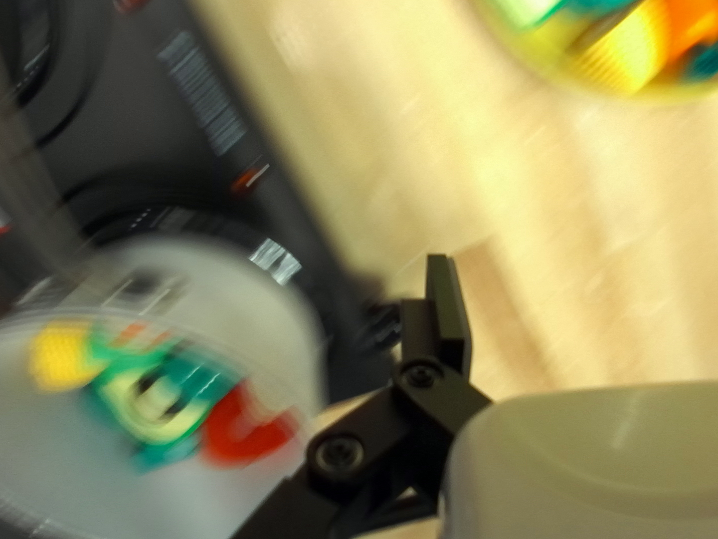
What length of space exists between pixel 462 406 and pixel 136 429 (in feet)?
0.951

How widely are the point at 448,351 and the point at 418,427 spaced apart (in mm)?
18

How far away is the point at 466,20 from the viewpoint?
11.33 inches

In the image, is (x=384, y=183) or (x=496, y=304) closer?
(x=384, y=183)

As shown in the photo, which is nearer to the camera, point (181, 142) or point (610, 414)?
point (610, 414)

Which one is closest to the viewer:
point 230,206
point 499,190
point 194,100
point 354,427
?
point 354,427

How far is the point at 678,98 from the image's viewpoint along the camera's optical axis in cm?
30.1

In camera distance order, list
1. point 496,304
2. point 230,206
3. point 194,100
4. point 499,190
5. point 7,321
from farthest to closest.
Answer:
1. point 496,304
2. point 499,190
3. point 230,206
4. point 194,100
5. point 7,321

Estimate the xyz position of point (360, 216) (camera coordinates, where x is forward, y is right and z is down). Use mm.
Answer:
(363, 2, -36)

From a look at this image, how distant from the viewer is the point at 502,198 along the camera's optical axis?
0.347 meters

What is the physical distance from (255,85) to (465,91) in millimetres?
124

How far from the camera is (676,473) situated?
2.48 inches

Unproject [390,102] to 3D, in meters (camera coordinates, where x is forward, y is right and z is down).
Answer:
(0.317, 0.019, -0.100)

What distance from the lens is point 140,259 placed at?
10.34 inches

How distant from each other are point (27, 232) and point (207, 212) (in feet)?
0.364

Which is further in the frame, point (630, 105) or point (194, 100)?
point (630, 105)

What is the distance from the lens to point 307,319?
0.311 meters

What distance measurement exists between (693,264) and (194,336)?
0.340 metres

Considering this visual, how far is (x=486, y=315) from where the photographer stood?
0.405 meters

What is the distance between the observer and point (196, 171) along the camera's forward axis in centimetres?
28.5

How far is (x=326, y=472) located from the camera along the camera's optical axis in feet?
0.292

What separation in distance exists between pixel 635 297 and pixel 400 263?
178mm

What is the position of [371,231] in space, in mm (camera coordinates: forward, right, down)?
(370, 9, -26)
